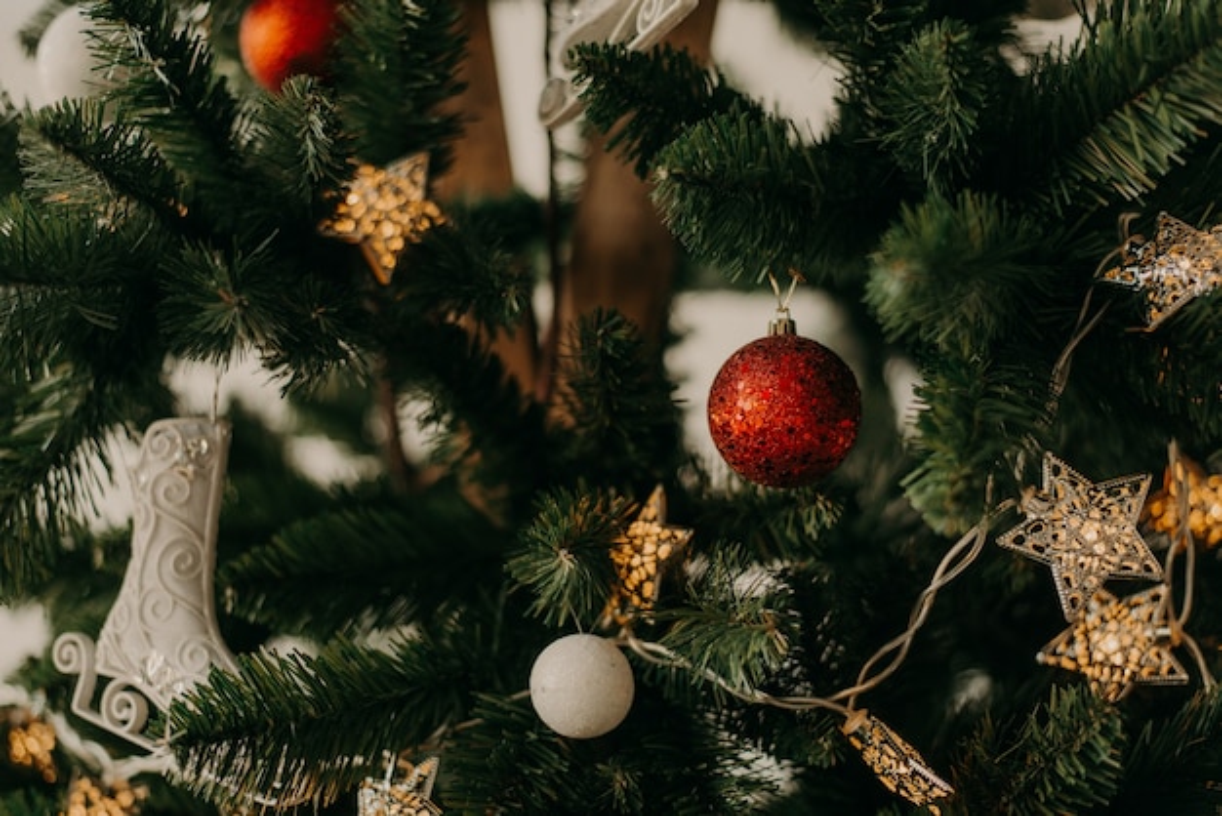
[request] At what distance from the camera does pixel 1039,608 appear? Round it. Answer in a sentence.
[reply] From the viewpoint of this photo, pixel 1039,608 is 82 cm away.
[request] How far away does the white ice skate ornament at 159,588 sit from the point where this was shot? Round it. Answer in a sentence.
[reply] The camera's distance to the white ice skate ornament at 159,588 comes out to 77 cm.
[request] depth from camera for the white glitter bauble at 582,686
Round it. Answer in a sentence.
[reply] Relative to the camera, the white glitter bauble at 582,686 sits at a depth of 71 cm.
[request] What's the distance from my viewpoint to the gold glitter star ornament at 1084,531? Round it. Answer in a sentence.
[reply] From where the picture was taken, the gold glitter star ornament at 1084,531 is about 68 cm away.
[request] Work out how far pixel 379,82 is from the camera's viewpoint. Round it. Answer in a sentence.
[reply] The depth of pixel 379,82 is 77 cm.
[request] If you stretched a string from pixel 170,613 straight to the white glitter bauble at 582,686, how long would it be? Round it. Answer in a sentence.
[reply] The direct distance between pixel 170,613 and the white glitter bauble at 582,686 works out to 18 cm.
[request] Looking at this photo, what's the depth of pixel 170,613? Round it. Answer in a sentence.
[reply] The estimated depth of pixel 170,613 from the camera is 77 cm.
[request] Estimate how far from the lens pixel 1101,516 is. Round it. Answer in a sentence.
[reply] The camera's distance to pixel 1101,516 comes out to 68 cm.
